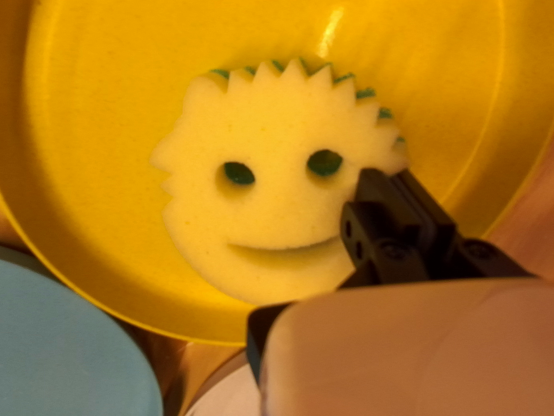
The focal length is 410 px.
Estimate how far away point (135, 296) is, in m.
0.225
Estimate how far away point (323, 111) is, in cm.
14.5
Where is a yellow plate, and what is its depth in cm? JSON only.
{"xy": [84, 139], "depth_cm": 19.3}
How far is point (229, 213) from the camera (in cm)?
16.3
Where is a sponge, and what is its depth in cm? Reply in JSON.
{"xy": [268, 200], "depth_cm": 15.9}
